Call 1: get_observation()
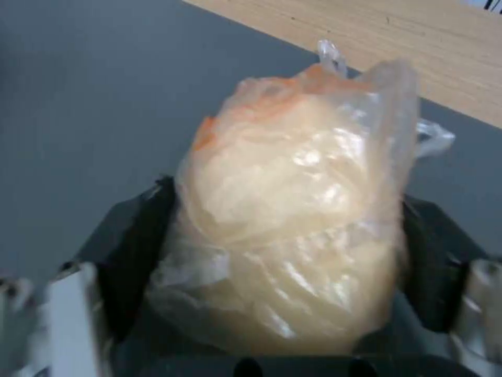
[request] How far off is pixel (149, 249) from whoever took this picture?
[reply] roughly 97 mm
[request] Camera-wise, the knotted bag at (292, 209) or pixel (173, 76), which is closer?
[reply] the knotted bag at (292, 209)
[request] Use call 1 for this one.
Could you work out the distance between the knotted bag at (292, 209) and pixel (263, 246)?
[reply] roughly 13 mm
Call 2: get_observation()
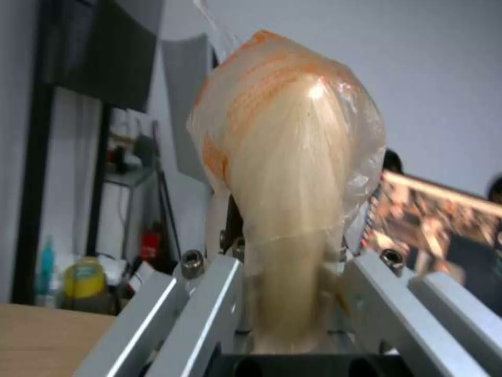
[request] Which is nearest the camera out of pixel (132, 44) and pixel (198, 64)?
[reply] pixel (132, 44)
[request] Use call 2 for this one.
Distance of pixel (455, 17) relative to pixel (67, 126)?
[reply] roughly 3569 mm
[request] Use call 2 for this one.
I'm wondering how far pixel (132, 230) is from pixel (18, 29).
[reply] roughly 1574 mm
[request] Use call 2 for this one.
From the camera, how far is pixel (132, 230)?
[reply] roughly 2088 mm
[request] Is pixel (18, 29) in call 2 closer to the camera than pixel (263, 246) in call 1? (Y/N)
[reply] N
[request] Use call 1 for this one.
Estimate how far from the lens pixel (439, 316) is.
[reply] roughly 82 mm
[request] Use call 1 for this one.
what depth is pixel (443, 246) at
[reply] roughly 81 mm
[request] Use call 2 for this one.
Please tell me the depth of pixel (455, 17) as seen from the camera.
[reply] roughly 2707 mm
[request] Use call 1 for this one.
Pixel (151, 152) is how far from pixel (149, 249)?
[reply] roughly 53 mm
